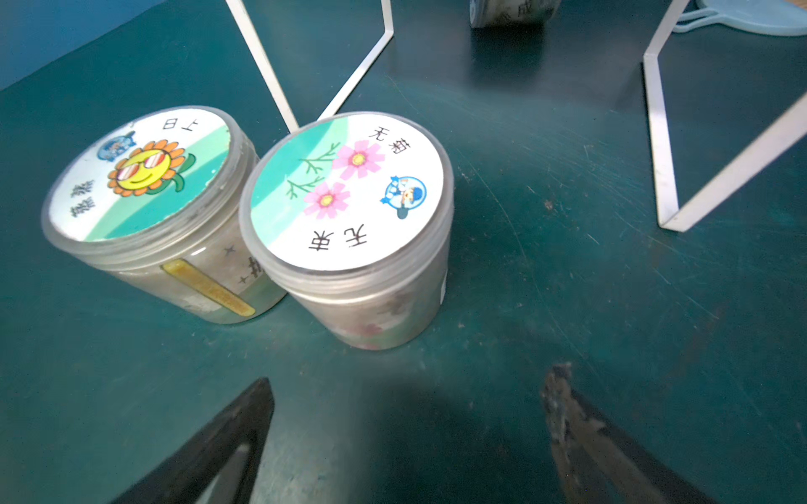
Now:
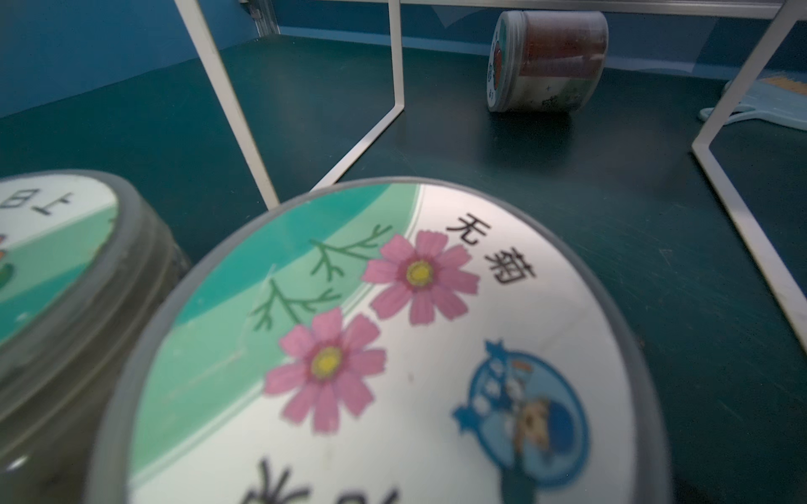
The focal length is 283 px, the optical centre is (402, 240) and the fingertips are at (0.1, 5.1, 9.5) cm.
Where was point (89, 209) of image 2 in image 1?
[212, 126]
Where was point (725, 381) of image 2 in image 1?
[596, 224]
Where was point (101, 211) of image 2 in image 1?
[219, 127]
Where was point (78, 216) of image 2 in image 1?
[209, 130]
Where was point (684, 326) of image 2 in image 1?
[582, 195]
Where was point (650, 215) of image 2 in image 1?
[586, 120]
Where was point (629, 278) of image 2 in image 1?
[555, 167]
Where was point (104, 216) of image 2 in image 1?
[222, 129]
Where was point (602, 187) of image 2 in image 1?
[557, 99]
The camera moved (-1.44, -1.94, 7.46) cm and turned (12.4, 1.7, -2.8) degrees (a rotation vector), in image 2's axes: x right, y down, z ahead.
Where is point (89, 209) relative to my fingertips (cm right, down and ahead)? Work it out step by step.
In image 1: (212, 126)
Lens distortion: small
Without the rotation = (212, 126) rotated by (-12.4, -1.7, 2.8) degrees = (216, 182)
Disparity in x = 216 - 89 = 127 px
Pixels from centre = 216 - 402 = -186 px
Depth = (focal length * move right - pixels from centre * move ahead) / disparity = (283 * (-1.44) - (-186) * 7.46) / 127 = (-407.52 - (-1387.56)) / 127 = 980.04 / 127 = 7.7 cm
Right of the camera = (x - centre x) * depth / focal length = (89 - 402) * 7.7 / 283 = -8.5 cm
Down from the camera = (y - centre y) * depth / focal length = (209 - 240) * 7.7 / 283 = -0.8 cm
From the fingertips = (right, down, depth) - fingertips = (-8.5, -0.8, 7.7) - (0.1, 5.1, 9.5) = (-8.6, -5.9, -1.8) cm
Would closing now pinch that exact spot? no
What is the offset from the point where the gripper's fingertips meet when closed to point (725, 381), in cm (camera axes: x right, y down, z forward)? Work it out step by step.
In image 1: (596, 224)
Lens distortion: small
Without the rotation = (596, 224) rotated by (-12.4, -1.7, 2.8) degrees = (586, 295)
Disparity in x = 586 - 725 = -139 px
Pixels from centre = 586 - 402 = 184 px
Depth = (focal length * move right - pixels from centre * move ahead) / disparity = (283 * (-1.44) - 184 * 7.46) / (-139) = (-407.52 - 1372.64) / (-139) = -1780.16 / (-139) = 12.8 cm
Right of the camera ≈ 14.6 cm
Down from the camera ≈ 6.0 cm
From the fingertips = (right, down, depth) - fingertips = (14.6, 6.0, 12.8) - (0.1, 5.1, 9.5) = (14.5, 0.9, 3.3) cm
Would closing now pinch that exact spot? no
